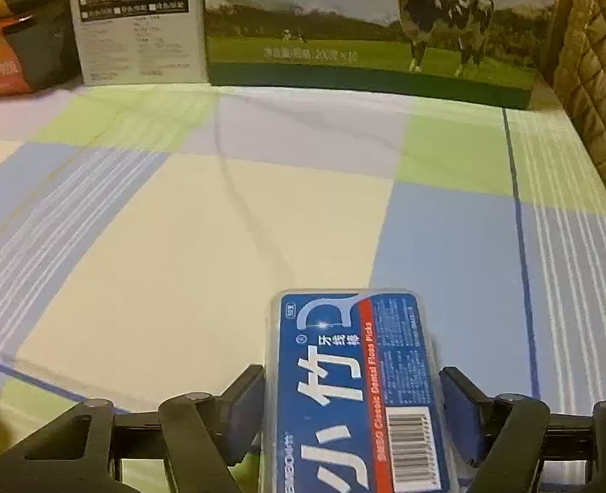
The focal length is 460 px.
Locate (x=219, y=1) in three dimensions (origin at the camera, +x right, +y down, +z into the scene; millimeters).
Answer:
(-69, -190, 320)

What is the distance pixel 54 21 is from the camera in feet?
1.131

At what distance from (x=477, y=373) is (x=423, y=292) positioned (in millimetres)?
47

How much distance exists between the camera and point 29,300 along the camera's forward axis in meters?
0.200

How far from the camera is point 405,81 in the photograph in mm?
346

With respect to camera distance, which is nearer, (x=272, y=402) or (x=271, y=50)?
(x=272, y=402)

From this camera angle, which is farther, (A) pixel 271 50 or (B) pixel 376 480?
(A) pixel 271 50

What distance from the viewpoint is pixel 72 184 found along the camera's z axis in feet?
0.880

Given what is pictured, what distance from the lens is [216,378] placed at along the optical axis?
0.171 m

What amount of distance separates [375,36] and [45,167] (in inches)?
10.25

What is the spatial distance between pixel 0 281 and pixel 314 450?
198 mm

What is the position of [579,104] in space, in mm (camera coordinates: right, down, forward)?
(279, -150, 394)

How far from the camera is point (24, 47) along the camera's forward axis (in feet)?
1.131

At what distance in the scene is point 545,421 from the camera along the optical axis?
0.076 m

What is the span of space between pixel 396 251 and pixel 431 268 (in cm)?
1.9

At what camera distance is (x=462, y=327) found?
187mm

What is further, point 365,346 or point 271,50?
point 271,50

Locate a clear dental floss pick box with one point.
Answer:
(357, 394)
